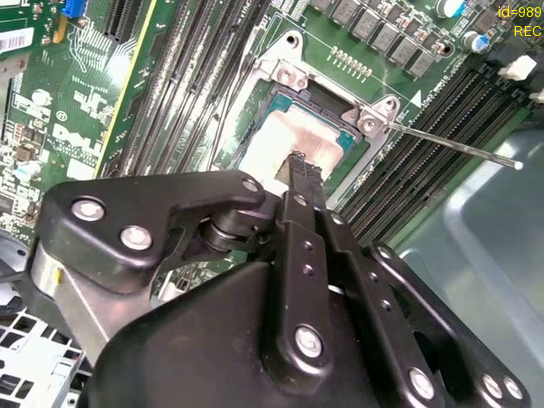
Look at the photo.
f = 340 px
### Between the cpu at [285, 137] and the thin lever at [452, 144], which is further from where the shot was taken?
the cpu

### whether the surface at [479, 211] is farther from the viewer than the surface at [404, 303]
yes

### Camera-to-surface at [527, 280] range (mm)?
135 mm

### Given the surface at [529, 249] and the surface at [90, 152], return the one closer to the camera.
the surface at [529, 249]

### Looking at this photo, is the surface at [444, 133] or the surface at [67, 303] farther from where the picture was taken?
the surface at [444, 133]

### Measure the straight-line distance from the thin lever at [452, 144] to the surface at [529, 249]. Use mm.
62 mm

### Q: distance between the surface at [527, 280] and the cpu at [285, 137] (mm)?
120 mm

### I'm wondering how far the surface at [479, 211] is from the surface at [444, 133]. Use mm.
44 mm

